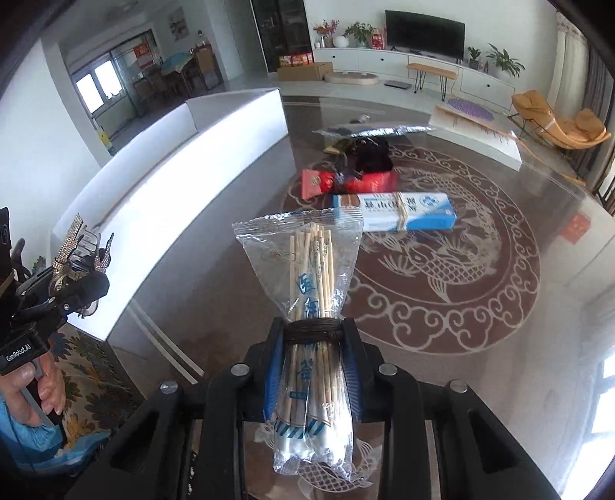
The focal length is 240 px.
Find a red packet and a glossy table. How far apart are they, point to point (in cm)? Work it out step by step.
Red packet: pixel (315, 183), depth ≈ 29.2 cm
Glossy table: pixel (481, 346), depth ≈ 17.5 cm
Offset across the image ≈ 24.1 cm
Depth offset = 29.2 - 17.5 = 11.7 cm
Distance = √(offset across the image² + depth offset²) = √(24.1² + 11.7²) = 26.8 cm
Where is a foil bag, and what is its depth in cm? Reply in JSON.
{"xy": [373, 132], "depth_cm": 29.6}
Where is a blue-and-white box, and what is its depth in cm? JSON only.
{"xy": [396, 212], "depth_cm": 24.5}
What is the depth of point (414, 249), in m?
0.243
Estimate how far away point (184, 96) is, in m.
2.987
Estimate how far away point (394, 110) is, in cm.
44.2
